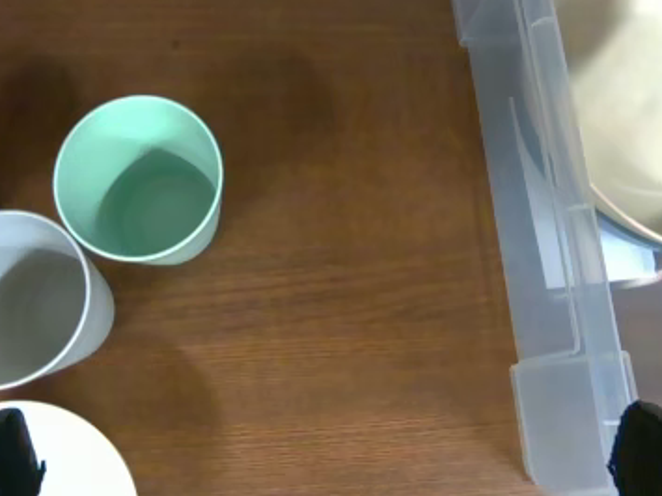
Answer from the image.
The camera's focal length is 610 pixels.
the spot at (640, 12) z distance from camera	0.384 m.
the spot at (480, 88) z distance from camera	0.376 m.
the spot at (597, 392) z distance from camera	0.222 m.
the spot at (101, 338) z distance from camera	0.326 m.
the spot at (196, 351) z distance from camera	0.344 m.
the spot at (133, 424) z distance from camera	0.334 m.
